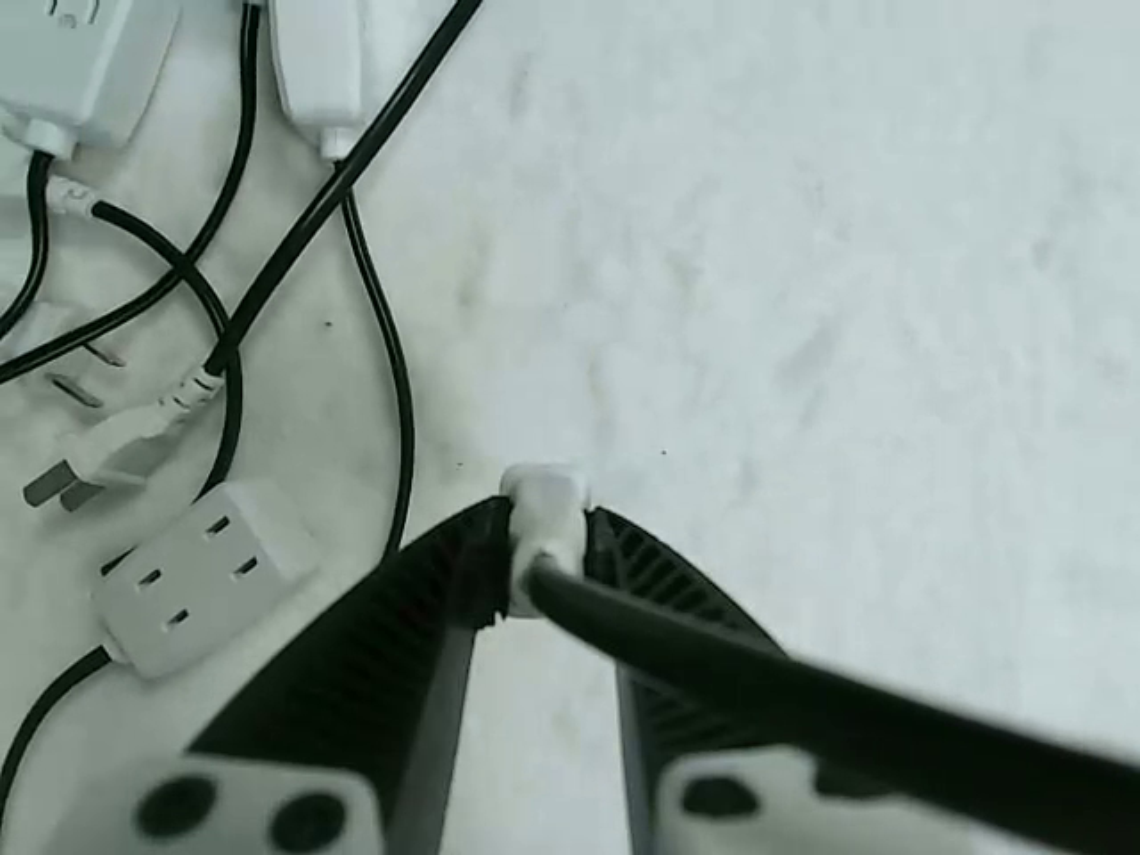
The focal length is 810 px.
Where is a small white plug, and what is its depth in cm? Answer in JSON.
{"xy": [544, 504], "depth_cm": 13.3}
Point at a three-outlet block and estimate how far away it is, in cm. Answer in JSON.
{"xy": [202, 578], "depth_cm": 20.0}
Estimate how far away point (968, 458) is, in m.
0.197
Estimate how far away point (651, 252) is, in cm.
20.9
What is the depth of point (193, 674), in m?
0.213
